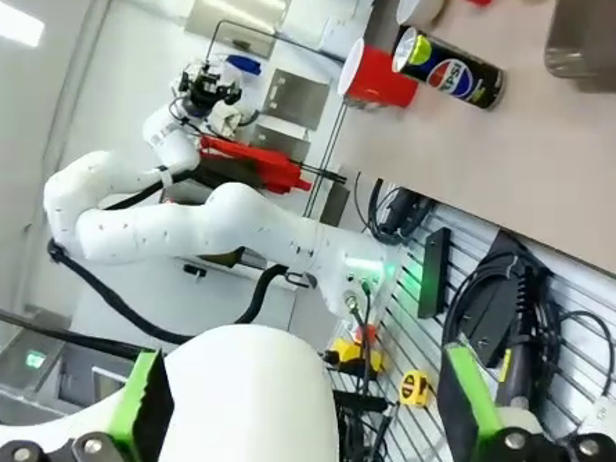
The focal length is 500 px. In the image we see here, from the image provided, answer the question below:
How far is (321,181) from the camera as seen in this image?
191.43 inches

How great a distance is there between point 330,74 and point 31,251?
3.414 metres

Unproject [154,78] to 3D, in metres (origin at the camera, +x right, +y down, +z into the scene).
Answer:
(-1.445, -1.440, 4.426)

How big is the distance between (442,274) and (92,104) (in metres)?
4.424

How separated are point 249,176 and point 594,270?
435.9 centimetres

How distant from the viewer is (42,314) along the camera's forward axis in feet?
14.880

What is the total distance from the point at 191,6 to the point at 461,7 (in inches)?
169.13

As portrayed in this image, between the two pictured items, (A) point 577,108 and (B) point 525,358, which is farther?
(B) point 525,358

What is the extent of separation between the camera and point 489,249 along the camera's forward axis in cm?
68.5

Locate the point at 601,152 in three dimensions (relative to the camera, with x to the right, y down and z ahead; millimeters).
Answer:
(224, -58, 334)

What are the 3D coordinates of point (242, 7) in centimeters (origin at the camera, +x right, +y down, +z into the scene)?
(-60.9, -212.2, 441.2)

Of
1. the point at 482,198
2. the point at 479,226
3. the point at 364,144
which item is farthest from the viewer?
the point at 364,144

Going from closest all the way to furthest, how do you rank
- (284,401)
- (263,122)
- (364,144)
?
(284,401), (364,144), (263,122)

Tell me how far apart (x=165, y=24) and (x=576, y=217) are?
4.707 metres

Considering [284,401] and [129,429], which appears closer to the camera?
[129,429]

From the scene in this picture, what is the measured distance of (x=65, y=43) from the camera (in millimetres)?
3609

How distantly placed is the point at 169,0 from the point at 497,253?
179.26 inches

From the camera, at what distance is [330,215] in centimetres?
483.3

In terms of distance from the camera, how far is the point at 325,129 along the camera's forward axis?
4829 millimetres

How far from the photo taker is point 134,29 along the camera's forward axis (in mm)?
4306

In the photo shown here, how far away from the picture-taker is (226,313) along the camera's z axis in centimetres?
501.7

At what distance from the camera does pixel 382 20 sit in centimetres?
105.5

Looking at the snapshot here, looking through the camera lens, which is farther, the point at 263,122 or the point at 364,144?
the point at 263,122
